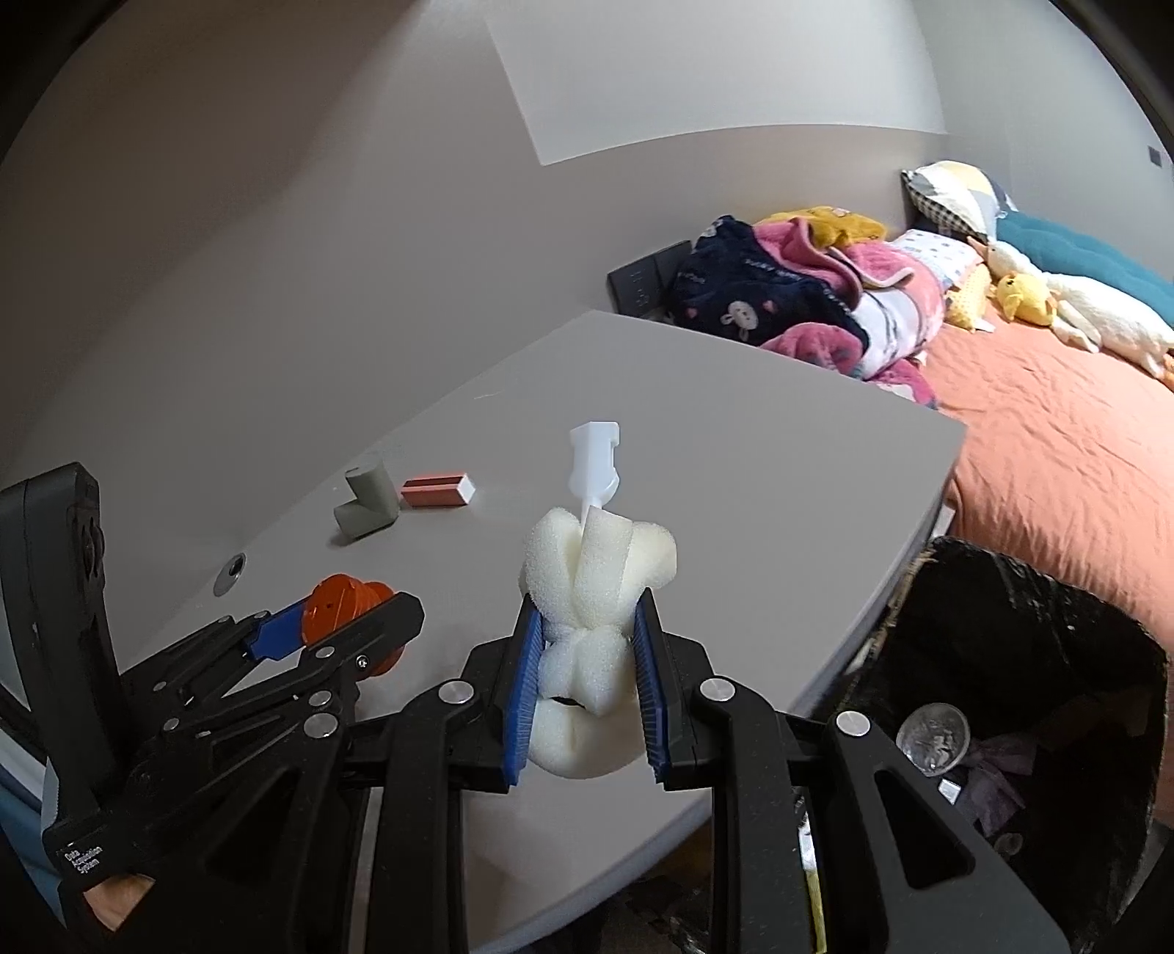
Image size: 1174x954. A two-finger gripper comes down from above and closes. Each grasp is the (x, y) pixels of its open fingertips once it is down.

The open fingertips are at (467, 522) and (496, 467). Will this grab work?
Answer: No

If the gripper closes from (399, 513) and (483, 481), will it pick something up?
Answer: No

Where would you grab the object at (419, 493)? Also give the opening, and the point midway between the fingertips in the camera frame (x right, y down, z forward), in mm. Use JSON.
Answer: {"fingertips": [[431, 523], [459, 471]], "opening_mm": 61, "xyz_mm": [-119, 2, 365]}

